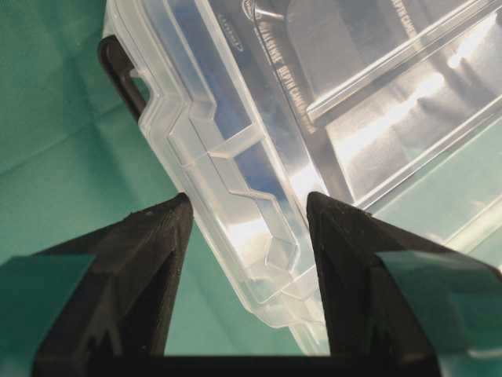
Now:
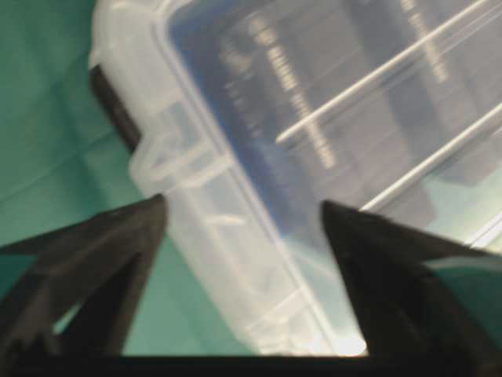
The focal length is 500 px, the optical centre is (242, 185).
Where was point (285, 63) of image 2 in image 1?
[276, 36]
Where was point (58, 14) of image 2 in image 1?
out of view
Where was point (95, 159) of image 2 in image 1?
[107, 128]
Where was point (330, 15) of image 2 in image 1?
out of view
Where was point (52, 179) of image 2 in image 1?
[69, 146]
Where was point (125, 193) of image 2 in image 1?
[135, 160]
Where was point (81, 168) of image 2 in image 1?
[95, 136]
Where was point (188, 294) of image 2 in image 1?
[194, 254]
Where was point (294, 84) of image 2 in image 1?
[284, 56]
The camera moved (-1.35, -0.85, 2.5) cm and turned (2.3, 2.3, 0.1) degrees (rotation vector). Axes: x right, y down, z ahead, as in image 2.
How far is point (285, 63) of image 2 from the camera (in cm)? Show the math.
In image 1: (276, 36)
Lens distortion: small
Corrected for the turn = (276, 36) rotated by (-2.3, -2.3, -0.1) degrees = (255, 58)
Parallax in x = 255 - 285 = -30 px
Pixels from centre = 255 - 242 = 13 px
Depth = (focal length * move right - pixels from centre * move ahead) / parallax = (500 * (-1.35) - 13 * 2.5) / (-30) = (-675 - 32.5) / (-30) = -707.5 / (-30) = 23.6 cm
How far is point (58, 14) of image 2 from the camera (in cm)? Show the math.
In image 1: out of view, so can't triangulate
Depth by eye ~ 29.6 cm
